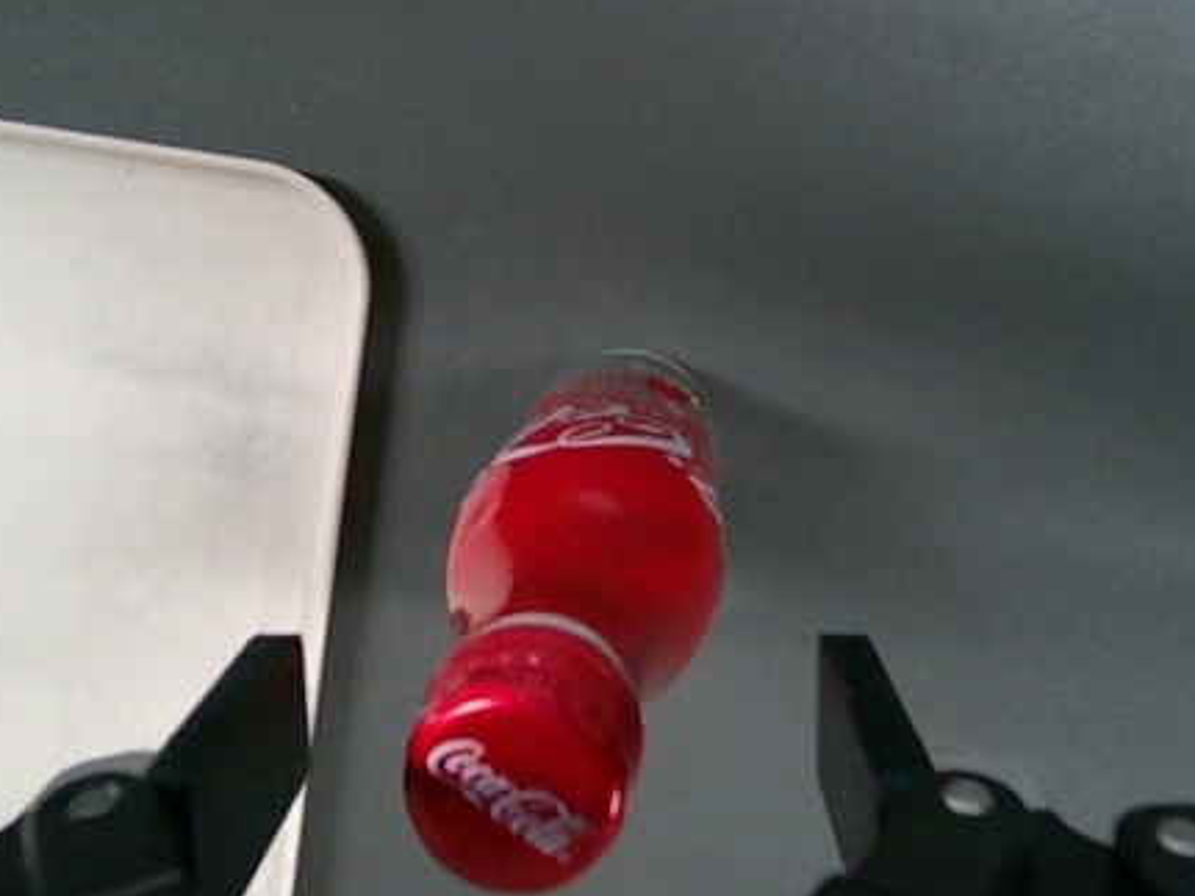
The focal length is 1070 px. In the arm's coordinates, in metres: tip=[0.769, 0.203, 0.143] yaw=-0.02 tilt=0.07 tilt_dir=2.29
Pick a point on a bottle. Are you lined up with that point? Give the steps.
Bottle: pixel (583, 595)
Where the gripper would land: (547, 671)
Offset right in the picture: about 0.007 m
Offset up in the picture: about 0.014 m
Picture right, in the arm's axes = (cos(yaw), sin(yaw)) = (cos(-0.02), sin(-0.02)) = (1.000, -0.020)
Picture up, in the arm's axes = (-sin(yaw), cos(yaw)) = (0.020, 1.000)
Move = offset right * picture right + offset up * picture up = 0.007 * (1.000, -0.020) + 0.014 * (0.020, 1.000) = (0.007, 0.014) m
New position = tip + move = (0.769, 0.203) + (0.007, 0.014) = (0.776, 0.217) m
Distance to move = sqrt(0.007^2 + 0.014^2) = 0.016 m
Lined up (within 0.02 m)? 0.016 < 0.02, so yes
